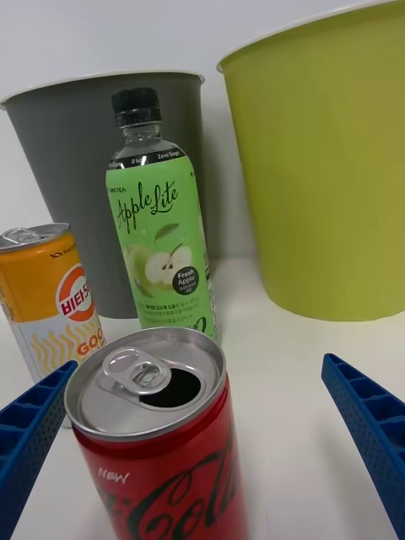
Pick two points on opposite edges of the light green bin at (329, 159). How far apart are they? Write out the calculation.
Actual size ≈ 22.7 cm
Edges: (311, 22), (311, 317)
Apparent size = 317 - 22 = 295 px
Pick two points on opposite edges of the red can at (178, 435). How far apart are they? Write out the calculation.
Actual size ≈ 4.6 cm
Edges: (81, 448), (233, 429)
Apparent size = sqrt((233 - 81)^2 + (448 - 429)^2) = 153 px
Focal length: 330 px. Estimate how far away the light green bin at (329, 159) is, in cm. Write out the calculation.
Depth = focal length * actual size / apparent size = 330 * 22.7 / 295 = 25.4 cm
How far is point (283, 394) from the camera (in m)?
0.228
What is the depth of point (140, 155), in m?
0.210
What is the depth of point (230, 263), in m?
0.469
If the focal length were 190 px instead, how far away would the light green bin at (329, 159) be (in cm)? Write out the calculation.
Depth = focal length * actual size / apparent size = 190 * 22.7 / 295 = 14.6 cm
